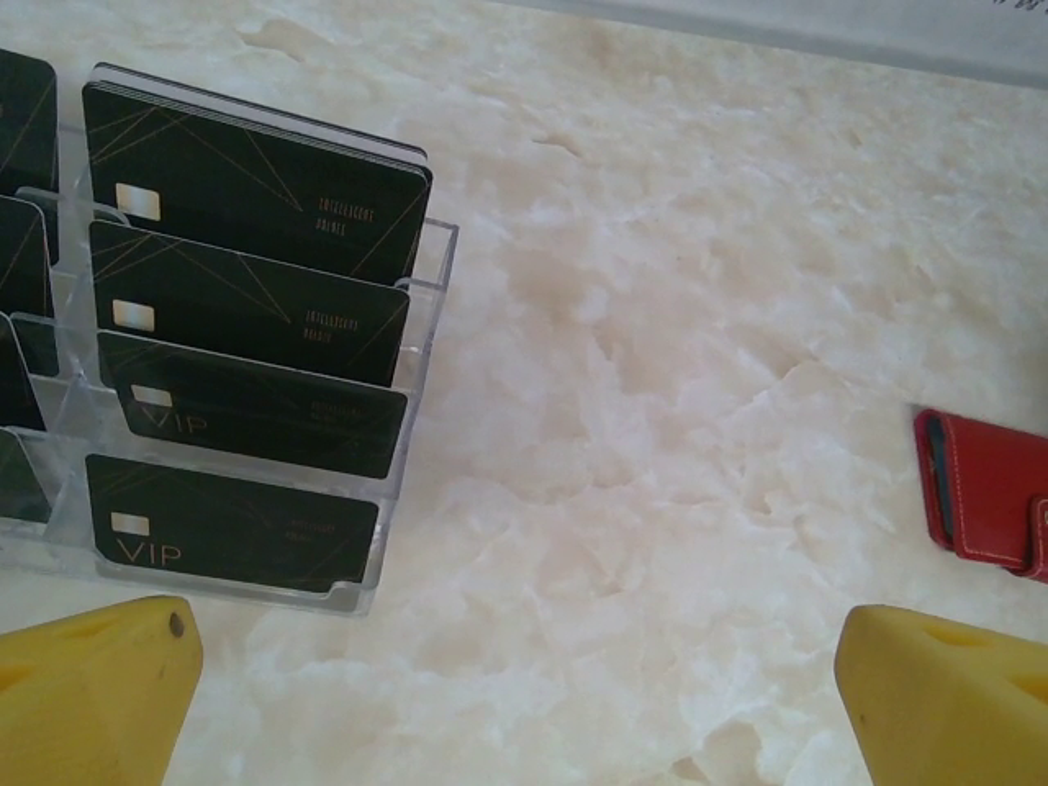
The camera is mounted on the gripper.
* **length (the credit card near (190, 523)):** 8.5cm
